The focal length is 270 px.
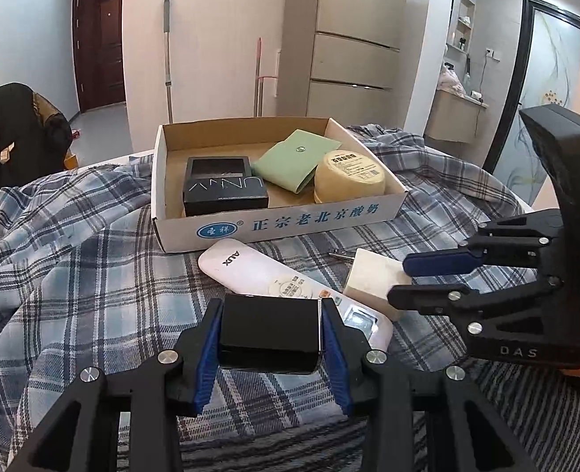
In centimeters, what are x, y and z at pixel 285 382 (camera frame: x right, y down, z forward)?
(-0.1, 8.5, 14.3)

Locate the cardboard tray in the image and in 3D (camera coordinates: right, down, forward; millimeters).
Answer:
(272, 224), at (-14, -10, 219)

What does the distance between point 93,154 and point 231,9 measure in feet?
5.541

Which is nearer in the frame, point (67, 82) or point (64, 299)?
point (64, 299)

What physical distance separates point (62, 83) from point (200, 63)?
271.3 centimetres

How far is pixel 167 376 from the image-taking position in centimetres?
6.4

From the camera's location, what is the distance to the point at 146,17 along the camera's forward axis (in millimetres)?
959

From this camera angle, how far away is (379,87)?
50.45 inches

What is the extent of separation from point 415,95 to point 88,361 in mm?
1914

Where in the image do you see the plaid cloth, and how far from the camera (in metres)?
(73, 272), 0.161 metres

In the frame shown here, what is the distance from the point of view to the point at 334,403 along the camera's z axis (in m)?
0.135

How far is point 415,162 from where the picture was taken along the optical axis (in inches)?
14.31

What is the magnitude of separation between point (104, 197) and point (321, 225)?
0.721 ft

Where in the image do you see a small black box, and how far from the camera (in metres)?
(271, 325), 0.101 metres

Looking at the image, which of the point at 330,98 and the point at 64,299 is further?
the point at 330,98

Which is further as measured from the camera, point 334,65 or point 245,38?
point 245,38

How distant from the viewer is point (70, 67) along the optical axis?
2283 millimetres

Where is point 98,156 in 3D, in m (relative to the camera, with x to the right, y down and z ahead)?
(-1.627, -0.688, 1.836)

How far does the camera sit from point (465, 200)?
13.70 inches

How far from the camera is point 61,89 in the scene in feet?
7.025
